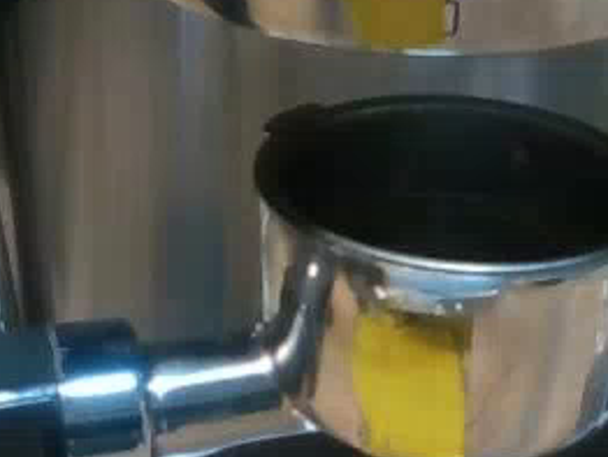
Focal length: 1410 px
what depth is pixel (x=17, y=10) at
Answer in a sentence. The estimated depth of pixel (x=17, y=10) from the camera is 272 millimeters.
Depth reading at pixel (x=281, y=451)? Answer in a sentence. From where the picture was taken, pixel (x=281, y=451) is about 333 millimeters away.
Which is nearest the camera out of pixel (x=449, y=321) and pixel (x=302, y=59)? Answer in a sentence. The nearer to the camera, of pixel (x=449, y=321) and pixel (x=302, y=59), is pixel (x=449, y=321).
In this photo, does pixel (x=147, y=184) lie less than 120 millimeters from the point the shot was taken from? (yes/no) No
